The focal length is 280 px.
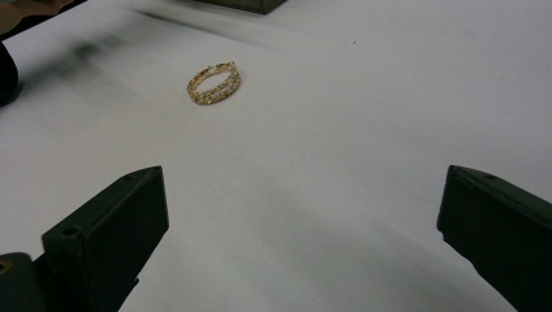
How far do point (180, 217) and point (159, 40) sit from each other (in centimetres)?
24.3

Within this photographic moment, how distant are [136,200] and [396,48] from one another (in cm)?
21.0

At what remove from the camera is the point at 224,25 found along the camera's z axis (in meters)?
0.305

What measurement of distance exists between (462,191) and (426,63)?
0.484 feet

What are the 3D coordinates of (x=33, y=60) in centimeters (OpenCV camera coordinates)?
(-31.8, -12.7, 36.9)

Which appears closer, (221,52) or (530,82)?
(530,82)

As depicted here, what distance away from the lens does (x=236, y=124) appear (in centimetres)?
19.6

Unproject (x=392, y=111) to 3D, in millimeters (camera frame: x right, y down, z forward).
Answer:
(72, -28, 172)

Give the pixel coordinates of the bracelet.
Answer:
(214,82)

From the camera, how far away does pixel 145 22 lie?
36.6 centimetres

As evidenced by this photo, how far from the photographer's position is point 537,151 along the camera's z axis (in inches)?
5.31

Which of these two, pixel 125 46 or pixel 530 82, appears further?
pixel 125 46

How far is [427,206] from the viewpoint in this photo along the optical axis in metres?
0.130

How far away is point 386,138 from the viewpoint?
0.160 meters

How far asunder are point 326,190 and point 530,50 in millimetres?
165

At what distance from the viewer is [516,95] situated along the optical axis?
159mm

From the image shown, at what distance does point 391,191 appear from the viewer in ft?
0.453

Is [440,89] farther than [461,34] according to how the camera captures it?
No
